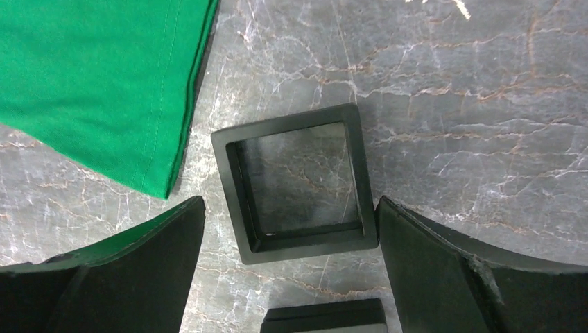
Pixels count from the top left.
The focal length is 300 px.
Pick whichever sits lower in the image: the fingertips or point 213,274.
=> point 213,274
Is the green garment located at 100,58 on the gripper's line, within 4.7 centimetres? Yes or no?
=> no
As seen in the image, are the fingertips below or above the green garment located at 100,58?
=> below
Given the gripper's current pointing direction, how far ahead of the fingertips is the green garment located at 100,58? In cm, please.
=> 6.5 centimetres
